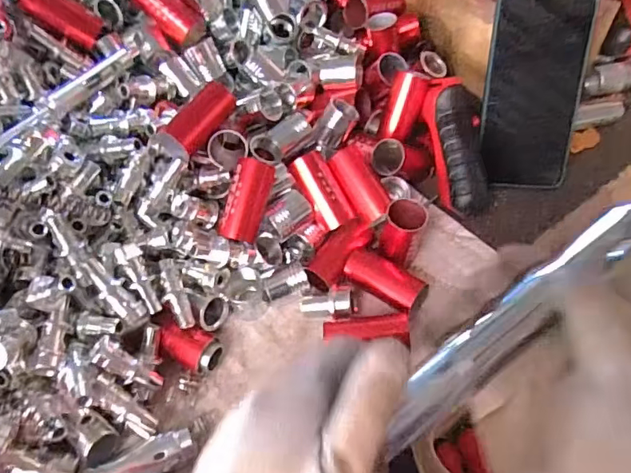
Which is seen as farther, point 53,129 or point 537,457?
point 53,129

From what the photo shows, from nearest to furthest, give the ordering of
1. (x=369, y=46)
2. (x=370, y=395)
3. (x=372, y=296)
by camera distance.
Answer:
(x=370, y=395) < (x=372, y=296) < (x=369, y=46)

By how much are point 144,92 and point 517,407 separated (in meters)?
0.346

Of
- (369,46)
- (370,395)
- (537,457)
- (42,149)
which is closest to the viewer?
(370,395)

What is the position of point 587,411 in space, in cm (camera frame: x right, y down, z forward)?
(11.5, 7.4, 21.6)

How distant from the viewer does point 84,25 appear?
0.422 meters

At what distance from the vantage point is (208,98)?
1.290ft

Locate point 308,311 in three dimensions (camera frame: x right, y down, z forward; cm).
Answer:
(-0.5, 5.7, 38.9)

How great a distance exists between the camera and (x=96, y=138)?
0.381 meters

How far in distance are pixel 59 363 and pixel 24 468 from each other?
64 millimetres

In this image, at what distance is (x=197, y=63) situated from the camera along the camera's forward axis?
457 millimetres

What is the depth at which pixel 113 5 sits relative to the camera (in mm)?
451

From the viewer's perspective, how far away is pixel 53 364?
1.055ft

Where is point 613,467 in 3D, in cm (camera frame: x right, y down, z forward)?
(12.1, 9.4, 20.8)

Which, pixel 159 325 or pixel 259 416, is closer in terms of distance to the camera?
pixel 259 416

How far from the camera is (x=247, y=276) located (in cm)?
39.1

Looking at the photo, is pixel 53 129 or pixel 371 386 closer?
pixel 371 386

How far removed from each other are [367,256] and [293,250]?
0.061 meters

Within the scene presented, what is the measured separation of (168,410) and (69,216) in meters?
0.152

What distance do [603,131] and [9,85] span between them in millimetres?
503

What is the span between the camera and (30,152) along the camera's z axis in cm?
34.6

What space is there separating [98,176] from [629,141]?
1.531ft

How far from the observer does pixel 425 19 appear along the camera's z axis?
1.629ft
